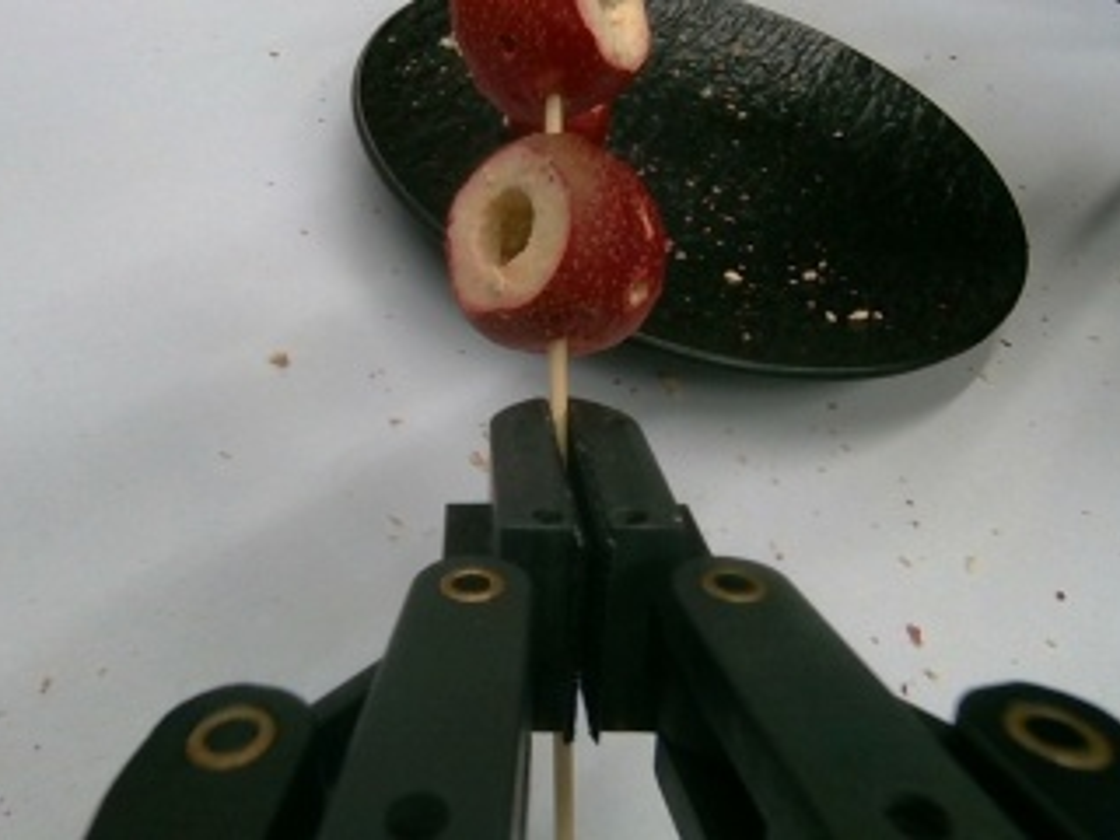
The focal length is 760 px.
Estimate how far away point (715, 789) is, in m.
0.067
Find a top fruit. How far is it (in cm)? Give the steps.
Location: (547, 47)
Opposite edges: (470, 63), (642, 63)
Span in pixels = 642 - 470 = 172 px
True span ~ 2.3 cm
Depth = focal length * true span / span in pixels = 760 * 2.3 / 172 = 10.2 cm
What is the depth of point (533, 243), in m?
0.086
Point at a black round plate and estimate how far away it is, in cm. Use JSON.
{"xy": [848, 236], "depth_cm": 23.2}
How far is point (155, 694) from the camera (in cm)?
13.1
